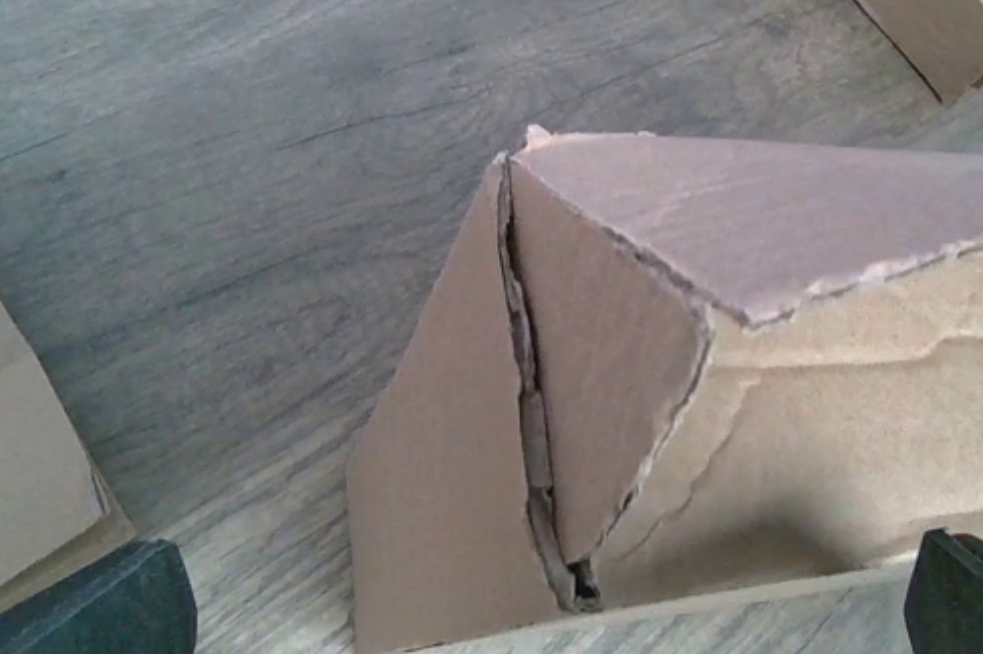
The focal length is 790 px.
Measured along the approach axis, the fingertips are short of the box @ <3, 504> by 3.6 inches.
Relative to the end effector, the box @ <3, 504> falls on the left.
